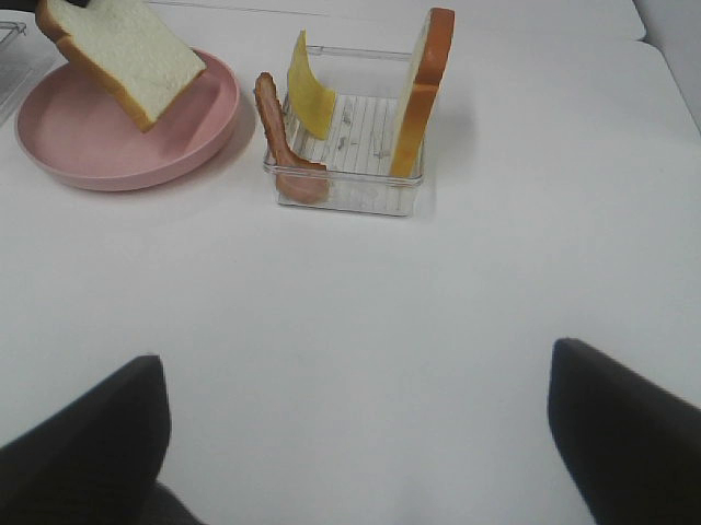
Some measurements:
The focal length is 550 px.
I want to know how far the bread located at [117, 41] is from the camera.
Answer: Measured from the camera, the bread located at [117, 41] is 18.2 inches away.
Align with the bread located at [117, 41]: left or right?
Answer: The lateral correction needed for the bread located at [117, 41] is to the left.
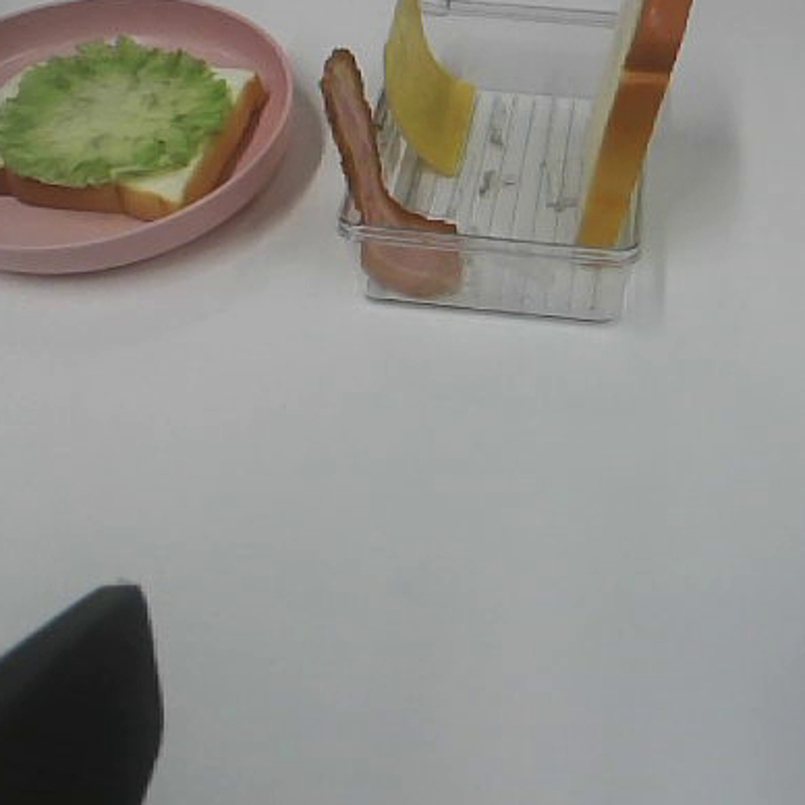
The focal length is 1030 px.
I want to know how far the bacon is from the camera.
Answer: Measured from the camera, the bacon is 18.2 inches away.
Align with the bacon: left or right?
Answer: The lateral correction needed for the bacon is to the left.
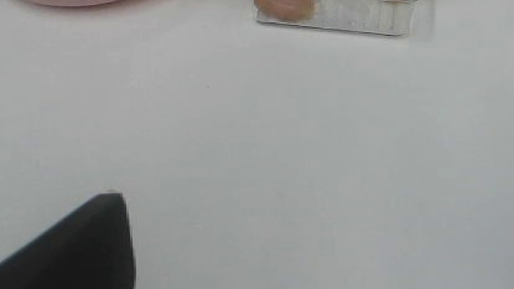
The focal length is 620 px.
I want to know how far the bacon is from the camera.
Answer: Measured from the camera, the bacon is 18.3 inches away.
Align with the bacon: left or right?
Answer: The lateral correction needed for the bacon is to the left.
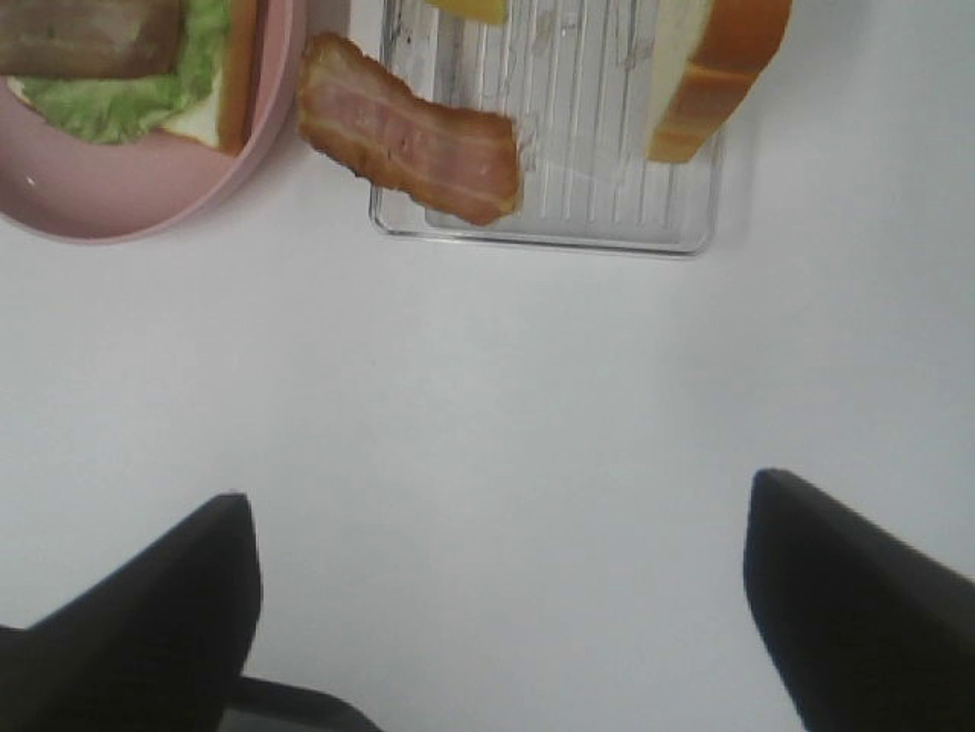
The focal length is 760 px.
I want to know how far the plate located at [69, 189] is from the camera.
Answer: Measured from the camera, the plate located at [69, 189] is 15.0 inches away.
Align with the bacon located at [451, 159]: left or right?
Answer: The lateral correction needed for the bacon located at [451, 159] is to the left.
